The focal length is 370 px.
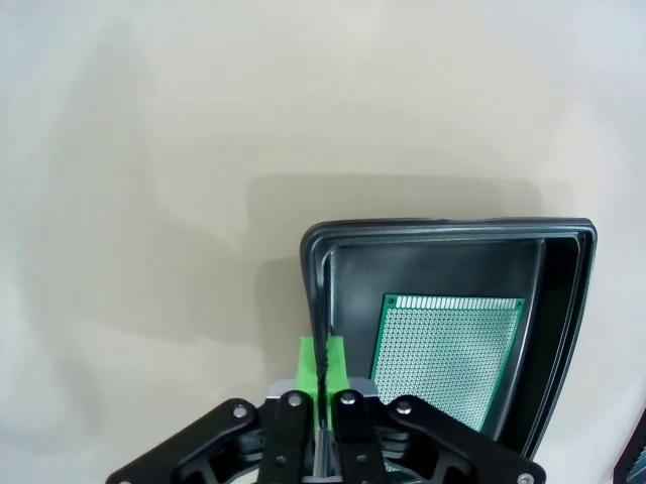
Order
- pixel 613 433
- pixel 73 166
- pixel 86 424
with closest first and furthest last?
pixel 73 166 < pixel 86 424 < pixel 613 433

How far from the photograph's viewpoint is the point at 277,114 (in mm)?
141

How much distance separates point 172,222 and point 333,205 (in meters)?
0.070

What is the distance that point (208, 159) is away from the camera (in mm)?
142

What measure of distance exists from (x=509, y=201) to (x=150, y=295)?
17.6 centimetres

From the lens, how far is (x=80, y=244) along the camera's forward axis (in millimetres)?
143

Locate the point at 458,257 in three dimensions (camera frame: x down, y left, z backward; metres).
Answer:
(0.005, -0.060, -0.153)

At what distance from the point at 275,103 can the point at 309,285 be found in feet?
0.247

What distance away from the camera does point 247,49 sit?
0.133 metres

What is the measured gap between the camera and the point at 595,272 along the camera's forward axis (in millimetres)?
181

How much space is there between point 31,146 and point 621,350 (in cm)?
39.6

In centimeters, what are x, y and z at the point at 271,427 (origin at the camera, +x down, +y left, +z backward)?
(5.0, 1.5, -9.3)

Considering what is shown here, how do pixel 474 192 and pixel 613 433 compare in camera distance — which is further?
pixel 613 433

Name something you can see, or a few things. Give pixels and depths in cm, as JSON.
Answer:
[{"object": "perforated BCB", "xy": [444, 353], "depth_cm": 16.3}]

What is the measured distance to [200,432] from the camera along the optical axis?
0.284 ft

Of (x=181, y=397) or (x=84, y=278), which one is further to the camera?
(x=181, y=397)

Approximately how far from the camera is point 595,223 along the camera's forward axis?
17.2cm

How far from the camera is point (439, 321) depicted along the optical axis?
159 millimetres
